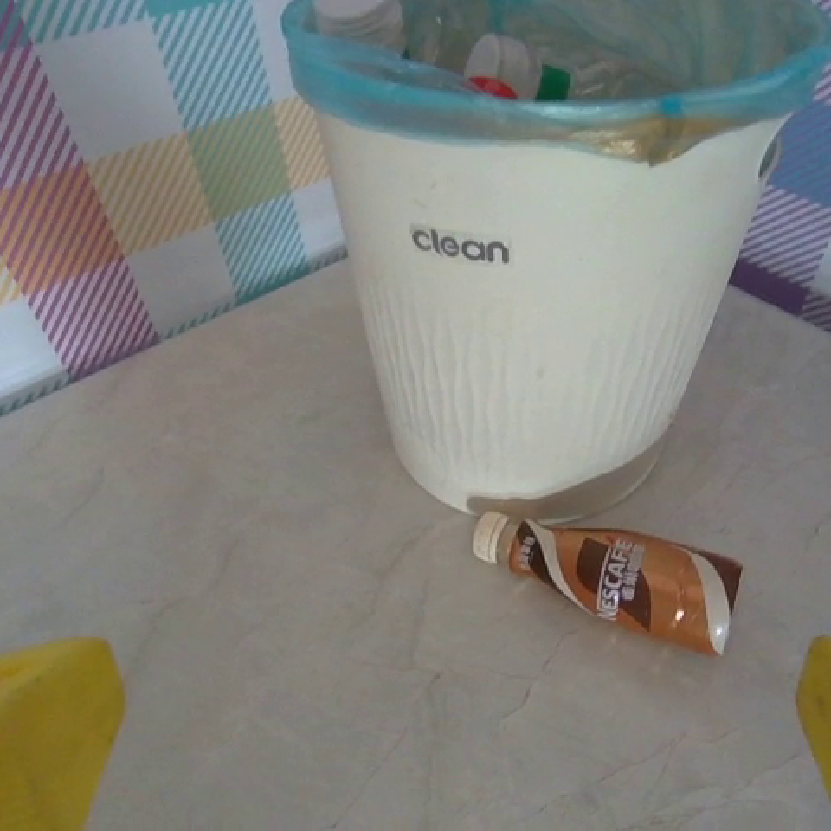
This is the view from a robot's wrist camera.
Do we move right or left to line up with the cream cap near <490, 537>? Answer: Right
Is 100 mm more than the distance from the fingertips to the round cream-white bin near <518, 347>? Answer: No
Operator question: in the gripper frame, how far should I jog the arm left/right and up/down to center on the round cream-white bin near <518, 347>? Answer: Right: 34 mm; down: 51 mm
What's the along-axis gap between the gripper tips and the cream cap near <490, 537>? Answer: 297 mm
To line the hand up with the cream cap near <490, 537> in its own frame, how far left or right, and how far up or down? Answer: Right: 24 mm; down: 193 mm
